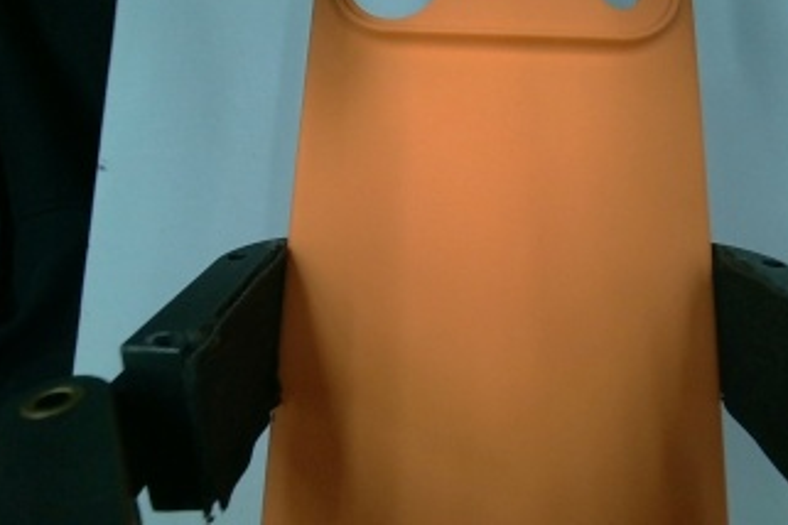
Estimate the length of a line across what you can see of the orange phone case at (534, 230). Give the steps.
Real size ~ 6.4 cm
Opposite edges: (293, 230), (705, 230)
Size in pixels = 705 - 293 = 412 px
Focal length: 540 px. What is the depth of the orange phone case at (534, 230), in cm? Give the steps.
Depth = focal length * real size / size in pixels = 540 * 6.4 / 412 = 8.4 cm
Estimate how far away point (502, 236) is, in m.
0.082
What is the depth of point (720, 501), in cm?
7.5
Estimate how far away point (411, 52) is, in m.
0.088
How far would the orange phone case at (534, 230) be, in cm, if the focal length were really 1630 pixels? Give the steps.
Depth = focal length * real size / size in pixels = 1630 * 6.4 / 412 = 25.3 cm
